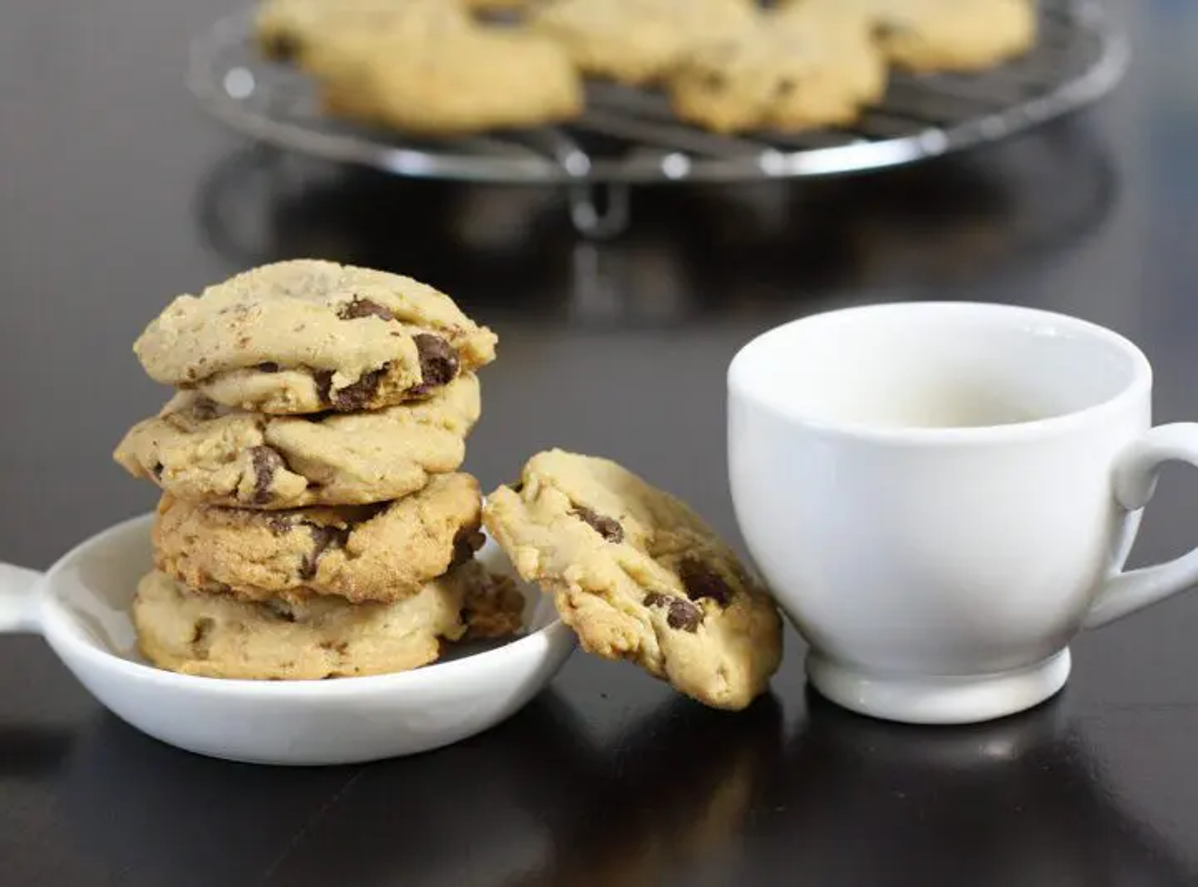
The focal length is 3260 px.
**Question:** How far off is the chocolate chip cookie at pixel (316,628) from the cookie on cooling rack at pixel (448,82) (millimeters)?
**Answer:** 367 millimeters.

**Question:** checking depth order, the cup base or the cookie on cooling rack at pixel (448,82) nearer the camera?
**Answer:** The cup base.

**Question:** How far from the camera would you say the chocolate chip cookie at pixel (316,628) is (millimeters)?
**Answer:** 566 millimeters.

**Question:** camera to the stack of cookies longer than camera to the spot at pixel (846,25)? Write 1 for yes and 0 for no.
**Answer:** 0

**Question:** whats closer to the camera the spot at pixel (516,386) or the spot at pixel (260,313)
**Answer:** The spot at pixel (260,313).

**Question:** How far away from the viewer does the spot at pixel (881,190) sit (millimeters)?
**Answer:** 956 millimeters.

